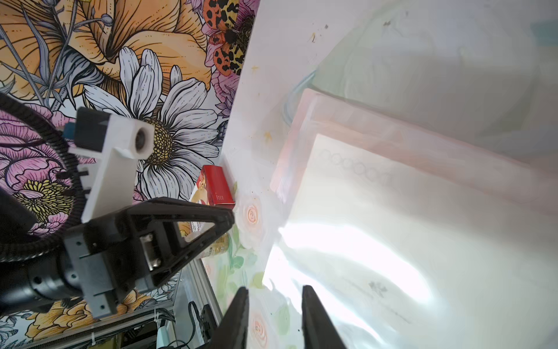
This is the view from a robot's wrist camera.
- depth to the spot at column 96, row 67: 34.2 centimetres
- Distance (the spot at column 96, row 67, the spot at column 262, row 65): 29.1 centimetres
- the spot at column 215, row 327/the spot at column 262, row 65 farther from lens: The spot at column 215, row 327
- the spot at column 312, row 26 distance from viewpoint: 26.6 centimetres
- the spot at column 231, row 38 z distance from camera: 42.7 centimetres
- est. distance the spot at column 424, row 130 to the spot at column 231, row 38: 42.4 centimetres
